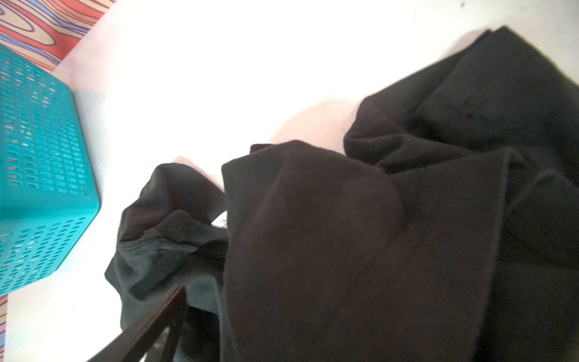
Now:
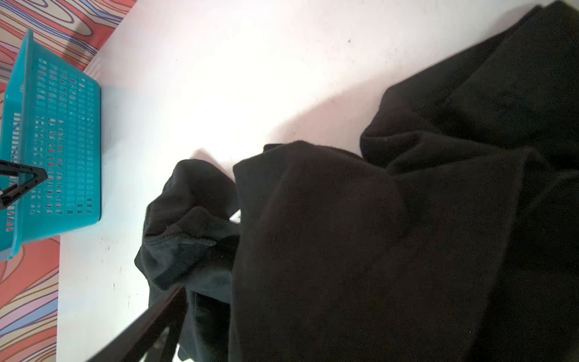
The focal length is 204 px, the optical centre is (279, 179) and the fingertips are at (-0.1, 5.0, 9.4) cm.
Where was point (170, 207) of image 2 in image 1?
[148, 212]
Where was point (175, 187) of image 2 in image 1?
[153, 191]
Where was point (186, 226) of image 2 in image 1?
[166, 230]
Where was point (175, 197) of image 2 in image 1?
[153, 201]
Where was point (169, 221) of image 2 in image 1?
[146, 226]
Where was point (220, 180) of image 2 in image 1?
[201, 184]
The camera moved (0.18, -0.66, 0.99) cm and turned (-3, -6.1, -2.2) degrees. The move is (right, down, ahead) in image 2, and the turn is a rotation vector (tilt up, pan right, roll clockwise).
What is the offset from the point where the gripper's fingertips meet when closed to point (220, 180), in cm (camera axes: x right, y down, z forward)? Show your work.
Same point in image 1: (201, 184)
Lens distortion: small
Corrected for the turn = (201, 184) rotated by (3, 6.1, 2.2) degrees = (225, 171)
Parallax in y = 171 - 180 = -9 px, too small to triangulate
Depth by eye ≈ 21.0 cm
Right of the camera = (x - centre x) × depth / focal length = (220 - 279) × 21.0 / 204 = -6.1 cm
Down from the camera = (y - centre y) × depth / focal length = (180 - 179) × 21.0 / 204 = 0.1 cm
From the fingertips = (right, down, depth) - fingertips = (-6.1, 0.1, 21.0) - (-0.1, 5.0, 9.4) = (-6.0, -4.9, 11.6) cm
Between the fingers? no
